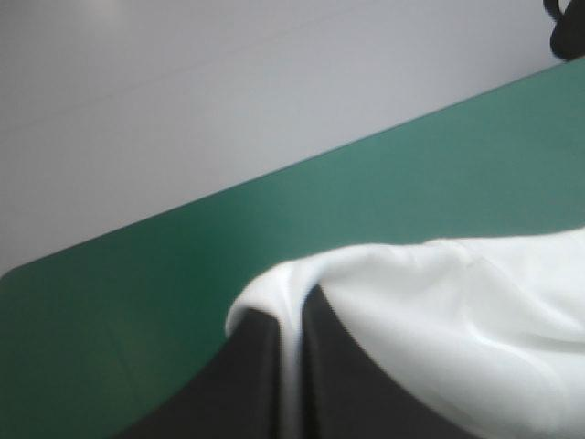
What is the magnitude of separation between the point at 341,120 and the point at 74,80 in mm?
570

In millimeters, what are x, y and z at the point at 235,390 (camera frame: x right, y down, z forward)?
(-8, 30, 71)

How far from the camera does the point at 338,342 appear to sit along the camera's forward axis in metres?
0.09

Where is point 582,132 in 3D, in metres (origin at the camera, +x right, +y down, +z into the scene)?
(0.392, -0.087, 0.610)

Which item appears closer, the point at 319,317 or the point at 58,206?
the point at 319,317

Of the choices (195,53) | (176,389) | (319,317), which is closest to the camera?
(319,317)

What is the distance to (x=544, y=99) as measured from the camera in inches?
25.87

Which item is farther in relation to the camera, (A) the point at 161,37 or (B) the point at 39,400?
(A) the point at 161,37

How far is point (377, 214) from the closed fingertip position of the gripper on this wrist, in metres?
0.49

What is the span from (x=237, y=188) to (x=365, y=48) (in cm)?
36.5

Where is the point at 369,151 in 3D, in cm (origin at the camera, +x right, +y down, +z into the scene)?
(11.8, -6.7, 66.1)

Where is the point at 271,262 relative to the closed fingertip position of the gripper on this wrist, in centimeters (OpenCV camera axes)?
(-2.3, 5.3, 45.9)

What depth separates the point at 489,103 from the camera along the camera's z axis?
67.1cm

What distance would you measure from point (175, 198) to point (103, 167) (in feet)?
0.52

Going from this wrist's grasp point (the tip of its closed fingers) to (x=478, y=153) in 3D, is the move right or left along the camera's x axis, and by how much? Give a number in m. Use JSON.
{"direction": "right", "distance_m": 0.257}

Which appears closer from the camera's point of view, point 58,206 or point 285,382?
point 285,382

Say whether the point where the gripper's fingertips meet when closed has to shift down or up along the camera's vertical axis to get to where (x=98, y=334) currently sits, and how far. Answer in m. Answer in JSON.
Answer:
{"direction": "down", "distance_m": 0.139}

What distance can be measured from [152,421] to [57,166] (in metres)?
0.81

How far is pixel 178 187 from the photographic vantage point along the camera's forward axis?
2.273 feet

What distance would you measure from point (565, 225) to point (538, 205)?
37 millimetres

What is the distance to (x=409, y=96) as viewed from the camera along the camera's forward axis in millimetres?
723

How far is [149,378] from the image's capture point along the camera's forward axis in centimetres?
51.7

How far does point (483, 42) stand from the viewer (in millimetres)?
782

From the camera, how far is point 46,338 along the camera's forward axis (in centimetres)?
57.5

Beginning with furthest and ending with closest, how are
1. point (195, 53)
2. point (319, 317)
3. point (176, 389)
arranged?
point (195, 53) > point (176, 389) > point (319, 317)

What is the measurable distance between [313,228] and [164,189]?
0.817ft

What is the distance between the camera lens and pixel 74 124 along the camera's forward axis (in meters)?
0.84
